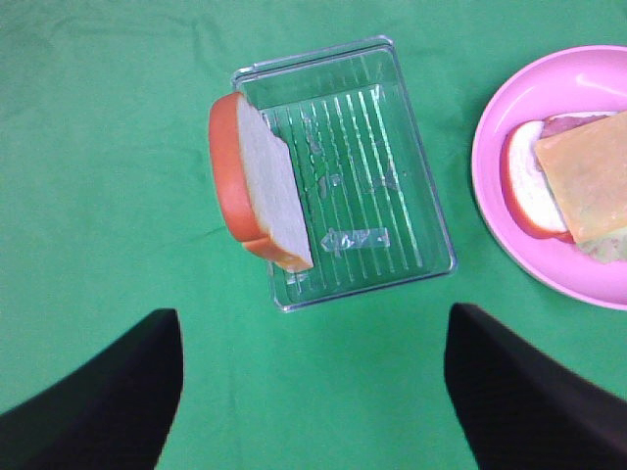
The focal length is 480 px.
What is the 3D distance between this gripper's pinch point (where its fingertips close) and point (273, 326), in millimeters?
269

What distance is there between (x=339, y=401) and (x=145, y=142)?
0.273 meters

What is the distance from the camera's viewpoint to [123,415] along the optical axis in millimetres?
88

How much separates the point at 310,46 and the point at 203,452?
0.351 metres

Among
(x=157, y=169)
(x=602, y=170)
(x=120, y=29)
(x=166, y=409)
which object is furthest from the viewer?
(x=120, y=29)

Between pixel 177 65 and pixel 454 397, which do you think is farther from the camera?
pixel 177 65

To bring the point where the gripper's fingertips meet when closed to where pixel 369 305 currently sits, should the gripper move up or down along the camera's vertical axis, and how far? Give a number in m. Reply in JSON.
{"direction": "down", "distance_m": 0.041}

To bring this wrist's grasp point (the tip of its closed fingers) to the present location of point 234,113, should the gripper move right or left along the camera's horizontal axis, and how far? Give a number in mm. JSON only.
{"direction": "left", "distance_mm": 46}

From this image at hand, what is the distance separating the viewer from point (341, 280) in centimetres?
38.8

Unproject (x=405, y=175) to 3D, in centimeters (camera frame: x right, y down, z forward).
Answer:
(7.8, -3.2, 40.3)

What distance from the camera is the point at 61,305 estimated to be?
397 millimetres

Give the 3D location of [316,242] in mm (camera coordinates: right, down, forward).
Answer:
(4, 23, 396)

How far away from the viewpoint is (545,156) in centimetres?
37.1

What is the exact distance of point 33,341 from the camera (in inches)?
15.40

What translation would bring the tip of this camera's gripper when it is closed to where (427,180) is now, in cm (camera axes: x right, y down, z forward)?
(8.5, -5.6, 23.3)

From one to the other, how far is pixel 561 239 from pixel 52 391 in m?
0.380

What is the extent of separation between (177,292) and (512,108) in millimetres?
314

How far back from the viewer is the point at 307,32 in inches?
17.72

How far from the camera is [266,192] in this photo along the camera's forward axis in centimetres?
30.9

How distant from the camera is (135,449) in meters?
0.093

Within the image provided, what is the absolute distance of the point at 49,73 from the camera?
456 millimetres

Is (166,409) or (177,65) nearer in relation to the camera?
(166,409)

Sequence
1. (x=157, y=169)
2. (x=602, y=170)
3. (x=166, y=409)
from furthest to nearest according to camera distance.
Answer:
(x=157, y=169)
(x=602, y=170)
(x=166, y=409)

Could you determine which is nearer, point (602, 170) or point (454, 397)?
point (454, 397)

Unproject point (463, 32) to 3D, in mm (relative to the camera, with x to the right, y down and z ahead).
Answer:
(138, -164, 441)

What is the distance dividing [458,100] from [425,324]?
0.195 metres

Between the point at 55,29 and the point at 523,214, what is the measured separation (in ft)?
1.493
